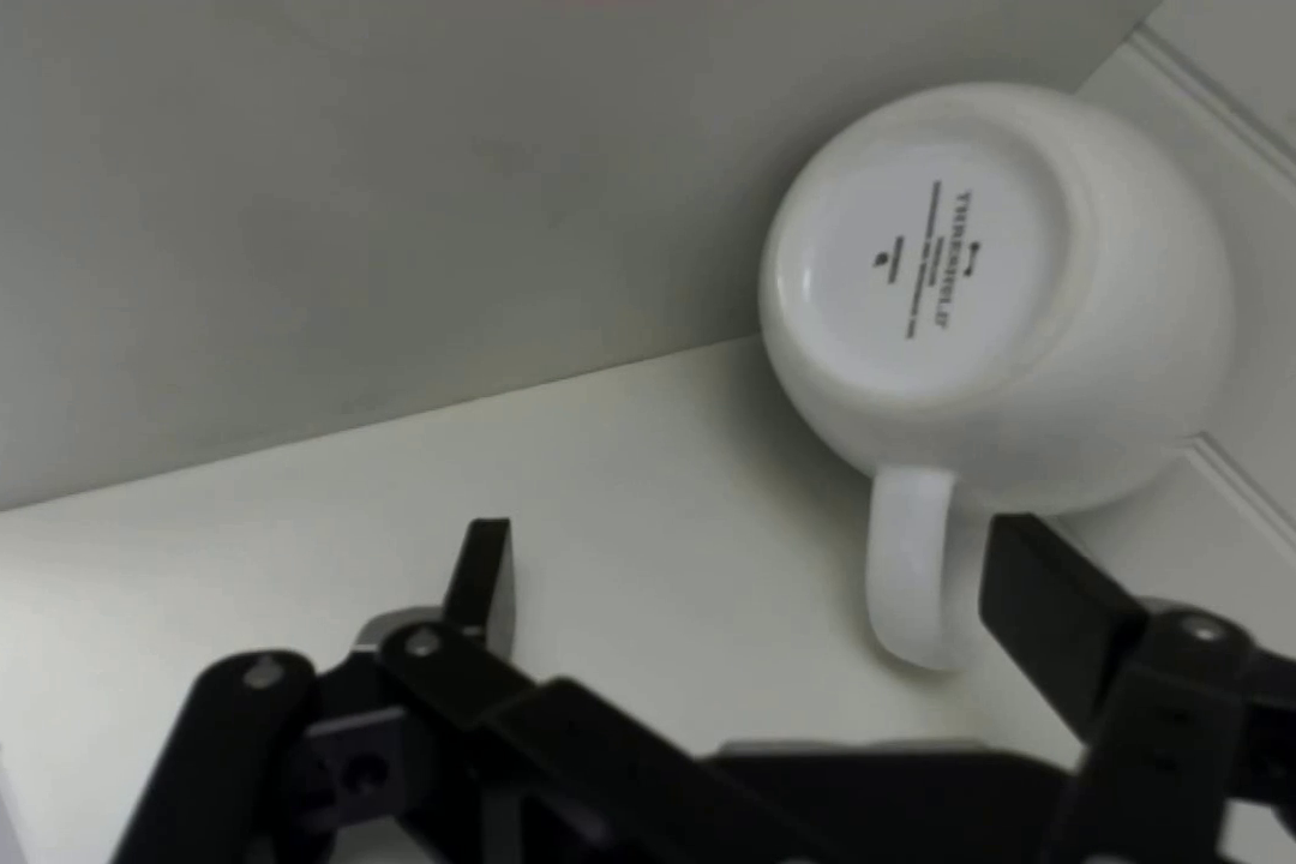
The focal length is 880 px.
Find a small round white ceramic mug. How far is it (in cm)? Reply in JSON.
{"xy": [1023, 301], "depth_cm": 16.6}
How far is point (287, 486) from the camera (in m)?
0.16
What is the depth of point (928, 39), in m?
0.19
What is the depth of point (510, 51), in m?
0.12
